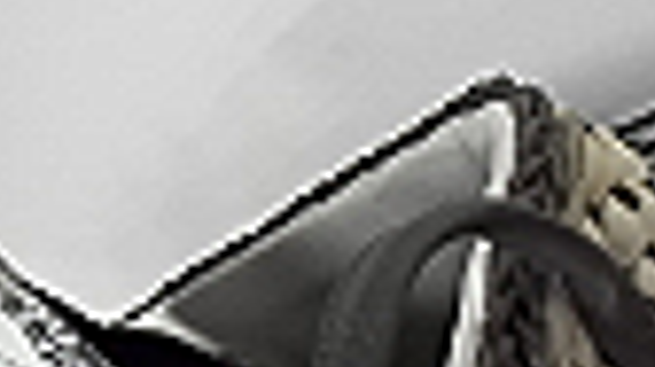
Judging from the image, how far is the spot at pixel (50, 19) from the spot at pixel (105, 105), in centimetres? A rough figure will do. 10 cm
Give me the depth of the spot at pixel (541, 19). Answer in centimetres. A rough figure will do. 43 cm
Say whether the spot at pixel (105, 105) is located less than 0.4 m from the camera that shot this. no
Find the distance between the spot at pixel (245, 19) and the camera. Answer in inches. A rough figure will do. 19 in
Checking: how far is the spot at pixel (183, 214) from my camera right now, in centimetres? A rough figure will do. 74 cm
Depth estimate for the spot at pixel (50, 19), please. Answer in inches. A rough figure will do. 22 in
